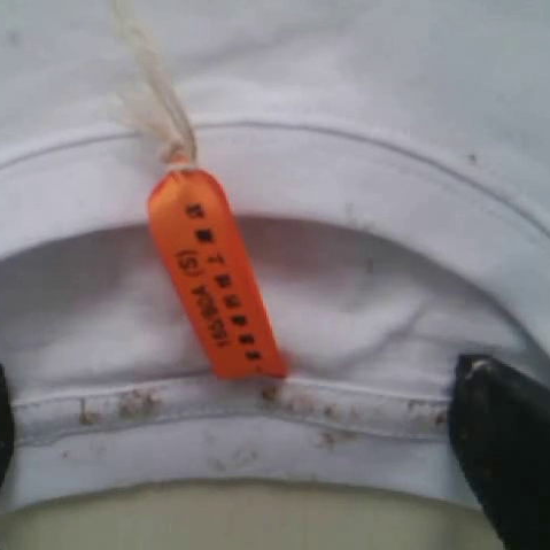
To get the small orange neck tag at pixel (209, 276) straight ahead of the gripper, up or down in its camera view? Return JSON. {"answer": "up"}
How much should the claw move across and up or down to aim at the ribbed round collar at pixel (377, 173)? I need it in mm. Return JSON. Positive means left and down. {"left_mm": -29, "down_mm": -46}
What forward distance along the gripper's axis separates the fingertips from the ribbed round collar at pixel (377, 173)? I need it in mm. Return JSON. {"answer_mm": 10}
Can you tell how far the small orange neck tag at pixel (209, 276) is from the camera? I need it in mm. Return JSON. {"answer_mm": 101}
